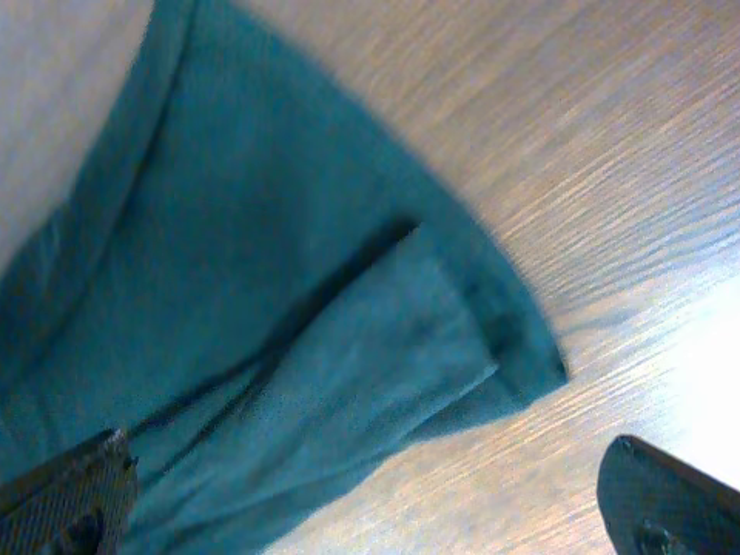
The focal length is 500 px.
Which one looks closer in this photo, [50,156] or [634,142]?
[634,142]

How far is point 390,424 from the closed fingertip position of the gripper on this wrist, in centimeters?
19.5

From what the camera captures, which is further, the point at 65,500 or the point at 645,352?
the point at 645,352

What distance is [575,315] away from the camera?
0.251m

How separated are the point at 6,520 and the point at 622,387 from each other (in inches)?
9.94

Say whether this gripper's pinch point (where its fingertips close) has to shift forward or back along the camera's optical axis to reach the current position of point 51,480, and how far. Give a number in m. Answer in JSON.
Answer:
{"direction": "back", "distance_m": 0.024}

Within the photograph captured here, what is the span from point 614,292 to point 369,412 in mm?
145

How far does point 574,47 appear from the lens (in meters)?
0.241

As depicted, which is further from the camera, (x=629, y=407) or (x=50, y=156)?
(x=50, y=156)

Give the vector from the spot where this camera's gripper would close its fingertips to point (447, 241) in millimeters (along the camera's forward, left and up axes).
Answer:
(170, -42, 54)

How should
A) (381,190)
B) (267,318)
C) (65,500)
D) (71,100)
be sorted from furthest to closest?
(71,100) > (267,318) > (381,190) > (65,500)

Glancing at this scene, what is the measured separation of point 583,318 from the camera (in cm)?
25.0

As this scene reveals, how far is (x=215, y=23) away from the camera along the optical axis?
29.4cm

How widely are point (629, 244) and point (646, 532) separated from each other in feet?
0.613

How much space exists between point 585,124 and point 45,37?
34.6 centimetres

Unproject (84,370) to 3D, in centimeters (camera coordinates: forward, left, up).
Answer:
(34.4, 19.9, -6.5)

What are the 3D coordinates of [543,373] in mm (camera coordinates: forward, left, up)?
(257, -89, -49)

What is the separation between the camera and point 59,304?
1.136 ft

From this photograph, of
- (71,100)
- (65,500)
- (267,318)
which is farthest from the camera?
(71,100)

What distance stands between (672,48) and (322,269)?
203 millimetres

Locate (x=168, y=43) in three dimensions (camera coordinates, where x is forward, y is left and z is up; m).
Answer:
(0.304, 0.123, 0.143)

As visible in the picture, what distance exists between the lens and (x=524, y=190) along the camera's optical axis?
0.829 feet

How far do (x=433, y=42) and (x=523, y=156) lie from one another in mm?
76

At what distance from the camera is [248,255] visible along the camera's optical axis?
30.0 cm

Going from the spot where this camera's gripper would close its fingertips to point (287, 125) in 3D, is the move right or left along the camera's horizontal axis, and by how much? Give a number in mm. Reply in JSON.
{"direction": "left", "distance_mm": 47}

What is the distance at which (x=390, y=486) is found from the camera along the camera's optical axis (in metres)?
0.286

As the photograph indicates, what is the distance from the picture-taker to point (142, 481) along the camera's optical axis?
336 millimetres
